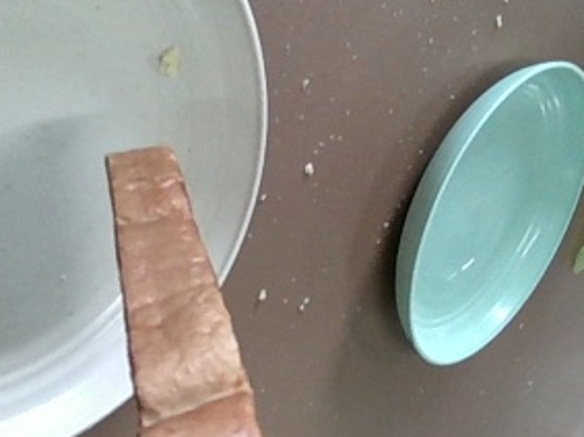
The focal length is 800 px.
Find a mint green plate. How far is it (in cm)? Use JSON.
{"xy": [494, 205], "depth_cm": 52.1}
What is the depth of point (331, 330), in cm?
45.4
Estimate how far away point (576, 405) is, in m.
0.944
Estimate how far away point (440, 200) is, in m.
0.467
